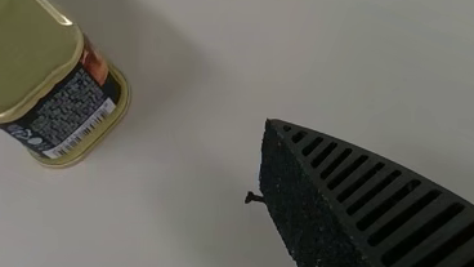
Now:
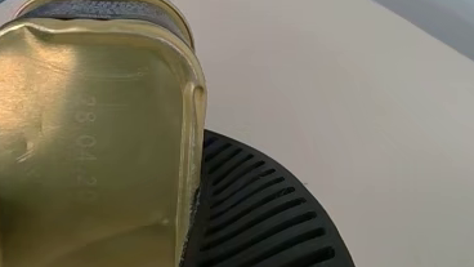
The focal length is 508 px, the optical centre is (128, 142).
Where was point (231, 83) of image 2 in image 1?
out of view
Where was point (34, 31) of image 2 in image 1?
moved
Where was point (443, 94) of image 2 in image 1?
out of view
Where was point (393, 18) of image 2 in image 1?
out of view
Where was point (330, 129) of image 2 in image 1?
out of view
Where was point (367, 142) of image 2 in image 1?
out of view
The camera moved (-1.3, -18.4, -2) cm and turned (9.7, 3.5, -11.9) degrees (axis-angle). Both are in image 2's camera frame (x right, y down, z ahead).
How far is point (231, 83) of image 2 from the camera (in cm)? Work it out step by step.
In image 1: out of view, so can't triangulate
Estimated depth ≈ 39.9 cm
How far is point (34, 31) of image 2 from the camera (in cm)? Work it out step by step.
In image 1: it moved, so can't triangulate
Estimated depth ≈ 9.2 cm
